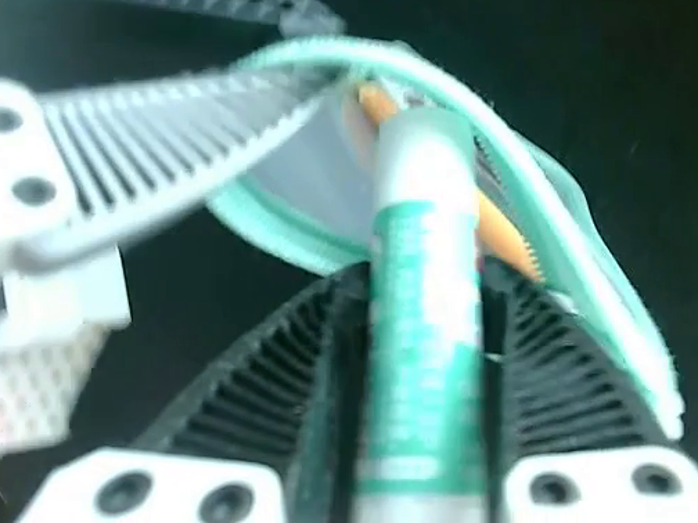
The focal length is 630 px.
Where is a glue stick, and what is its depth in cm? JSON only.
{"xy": [421, 460], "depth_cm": 10.1}
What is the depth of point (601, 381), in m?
0.092
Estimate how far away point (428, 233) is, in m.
0.121
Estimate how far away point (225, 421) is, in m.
0.088
